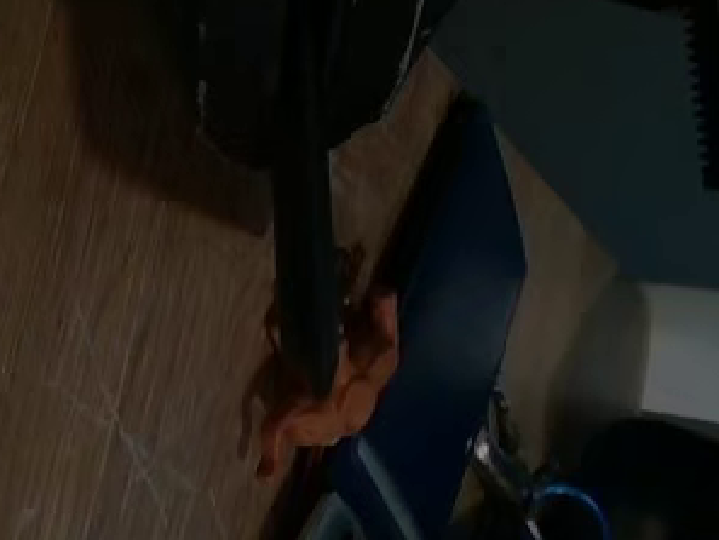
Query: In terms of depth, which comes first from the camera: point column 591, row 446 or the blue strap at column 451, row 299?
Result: the blue strap at column 451, row 299
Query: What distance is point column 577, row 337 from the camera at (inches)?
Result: 14.8 inches
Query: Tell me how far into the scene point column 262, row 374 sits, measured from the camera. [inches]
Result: 6.5 inches
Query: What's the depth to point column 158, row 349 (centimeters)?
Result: 13.7 centimeters
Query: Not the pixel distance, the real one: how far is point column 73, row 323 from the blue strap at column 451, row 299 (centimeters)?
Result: 12.1 centimeters
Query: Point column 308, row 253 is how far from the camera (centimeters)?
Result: 8.8 centimeters
